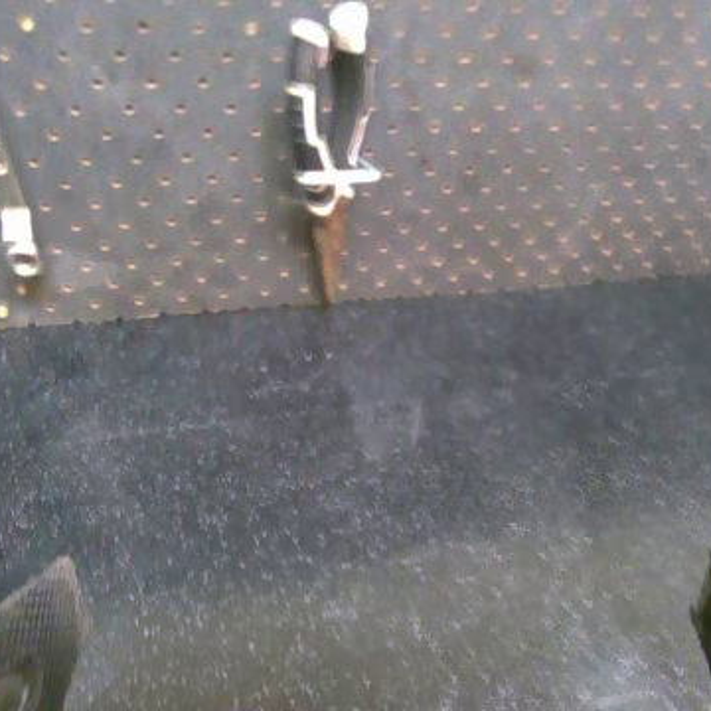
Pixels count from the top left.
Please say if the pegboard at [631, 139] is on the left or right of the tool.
Right.
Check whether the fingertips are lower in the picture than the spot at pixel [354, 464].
Yes.
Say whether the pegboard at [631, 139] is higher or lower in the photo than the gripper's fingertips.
Higher.
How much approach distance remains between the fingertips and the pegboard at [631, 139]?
Approximately 36.1 centimetres.
